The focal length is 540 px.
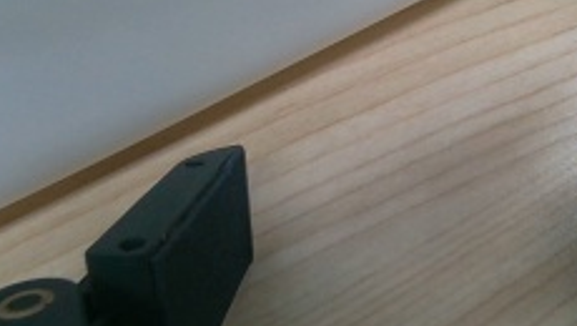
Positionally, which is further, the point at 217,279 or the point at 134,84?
the point at 134,84

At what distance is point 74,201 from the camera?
0.382 feet

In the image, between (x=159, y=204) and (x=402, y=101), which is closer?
(x=159, y=204)

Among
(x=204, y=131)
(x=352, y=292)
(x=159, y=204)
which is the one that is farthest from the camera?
(x=204, y=131)

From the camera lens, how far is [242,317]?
0.100m

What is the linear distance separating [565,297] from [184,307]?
0.066 meters

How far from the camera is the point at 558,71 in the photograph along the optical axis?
115mm

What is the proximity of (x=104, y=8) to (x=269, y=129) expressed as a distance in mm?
40

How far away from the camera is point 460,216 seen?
10.2 cm

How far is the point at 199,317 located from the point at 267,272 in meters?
0.028

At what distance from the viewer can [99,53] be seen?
9.9cm

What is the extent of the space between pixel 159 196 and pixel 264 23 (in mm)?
43

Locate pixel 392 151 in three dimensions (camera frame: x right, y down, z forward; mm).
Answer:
(22, -2, 111)

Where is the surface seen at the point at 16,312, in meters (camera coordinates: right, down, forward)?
(-0.029, 0.016, 0.064)

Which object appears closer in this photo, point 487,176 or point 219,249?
point 219,249

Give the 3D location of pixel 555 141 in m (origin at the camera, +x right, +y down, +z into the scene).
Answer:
(0.056, -0.004, 0.107)

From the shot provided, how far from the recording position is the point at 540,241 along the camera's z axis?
0.097 meters

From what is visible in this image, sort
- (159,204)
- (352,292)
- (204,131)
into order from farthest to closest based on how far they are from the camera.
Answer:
1. (204,131)
2. (352,292)
3. (159,204)

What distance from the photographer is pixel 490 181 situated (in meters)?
0.105

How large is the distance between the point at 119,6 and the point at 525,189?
8.1 cm

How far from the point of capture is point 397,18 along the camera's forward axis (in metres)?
0.128

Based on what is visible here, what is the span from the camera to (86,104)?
0.104 meters

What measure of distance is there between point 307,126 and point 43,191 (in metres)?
0.054
